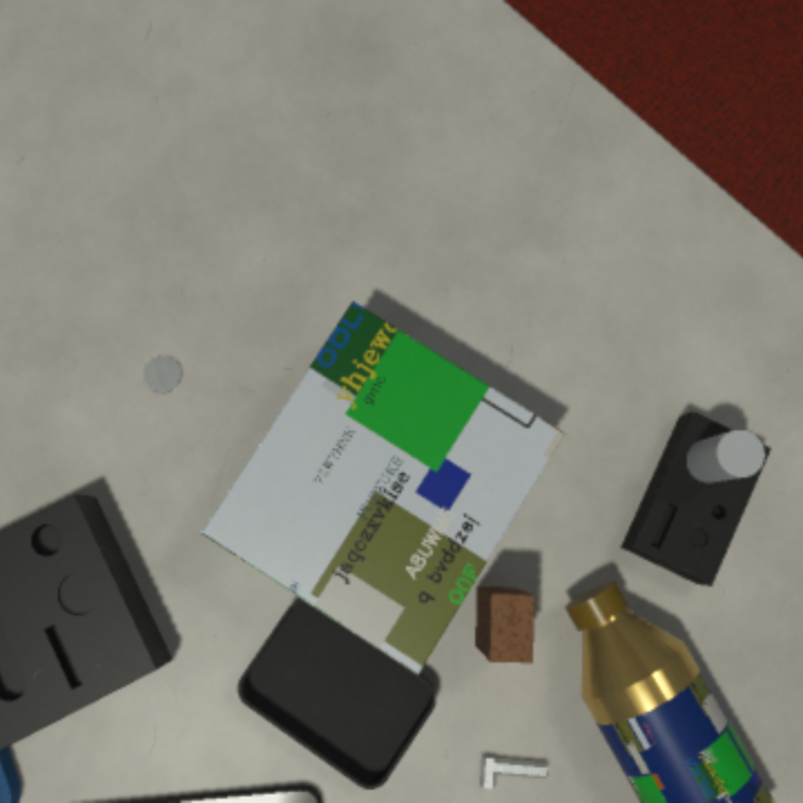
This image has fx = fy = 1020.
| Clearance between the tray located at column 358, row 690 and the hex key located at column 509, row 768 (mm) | 37 mm |
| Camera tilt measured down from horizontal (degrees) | 82° |
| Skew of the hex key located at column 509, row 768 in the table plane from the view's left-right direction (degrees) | 5° |
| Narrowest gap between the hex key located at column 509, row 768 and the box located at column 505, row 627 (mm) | 58 mm |
